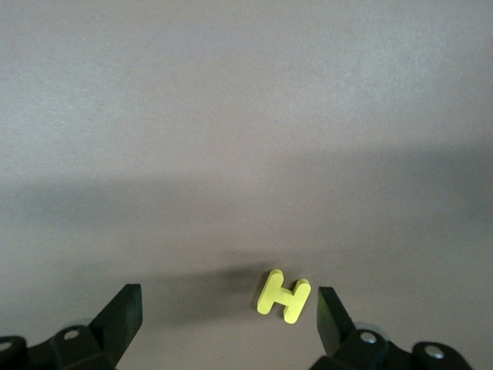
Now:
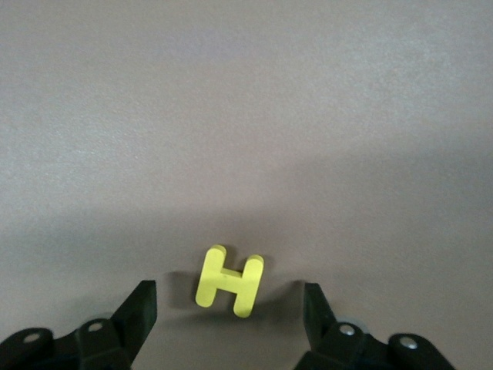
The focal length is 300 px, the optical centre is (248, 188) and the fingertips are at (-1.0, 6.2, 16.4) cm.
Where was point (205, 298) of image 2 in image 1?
[264, 308]
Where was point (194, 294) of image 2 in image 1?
[255, 303]
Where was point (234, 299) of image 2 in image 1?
[283, 309]
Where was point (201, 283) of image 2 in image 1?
[263, 296]
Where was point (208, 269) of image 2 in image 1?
[270, 287]
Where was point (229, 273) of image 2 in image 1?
[285, 291]
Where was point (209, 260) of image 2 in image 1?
[272, 281]
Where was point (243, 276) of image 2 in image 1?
[294, 294]
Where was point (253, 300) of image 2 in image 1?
[299, 312]
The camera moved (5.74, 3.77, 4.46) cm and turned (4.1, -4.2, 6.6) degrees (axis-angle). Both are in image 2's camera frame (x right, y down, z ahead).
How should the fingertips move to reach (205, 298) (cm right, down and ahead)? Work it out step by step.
In image 1: (264, 308)
Lens distortion: small
With the camera's turn undone = (264, 308) rotated by (-4.1, 4.2, -6.6) degrees = (303, 331)
Parallax in x = 303 − 205 = 98 px
Pixels from centre = 303 − 248 = 55 px
Depth = (focal length × move right − pixels from centre × move ahead) / parallax = (300 × 5.74 − 55 × 4.46) / 98 = (1722 − 245.3) / 98 = 1476.7 / 98 = 15.1 cm
Right of the camera = (x − centre x) × depth / focal length = (205 − 248) × 15.1 / 300 = -2.2 cm
Down from the camera = (y − centre y) × depth / focal length = (298 − 188) × 15.1 / 300 = 5.5 cm
From the fingertips = (right, down, depth) − fingertips = (-2.2, 5.5, 15.1) − (-1.0, 6.2, 16.4) = (-1.2, -0.7, -1.3) cm
Between the fingers? yes
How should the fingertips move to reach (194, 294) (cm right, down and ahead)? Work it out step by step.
In image 1: (255, 303)
Lens distortion: small
With the camera's turn undone = (255, 303) rotated by (-4.1, 4.2, -6.6) degrees = (293, 326)
Parallax in x = 293 − 194 = 99 px
Pixels from centre = 293 − 248 = 45 px
Depth = (focal length × move right − pixels from centre × move ahead) / parallax = (300 × 5.74 − 45 × 4.46) / 99 = (1722 − 200.7) / 99 = 1521.3 / 99 = 15.4 cm
Right of the camera = (x − centre x) × depth / focal length = (194 − 248) × 15.4 / 300 = -2.8 cm
Down from the camera = (y − centre y) × depth / focal length = (294 − 188) × 15.4 / 300 = 5.4 cm
From the fingertips = (right, down, depth) − fingertips = (-2.8, 5.4, 15.4) − (-1.0, 6.2, 16.4) = (-1.8, -0.8, -1.0) cm
Between the fingers? yes
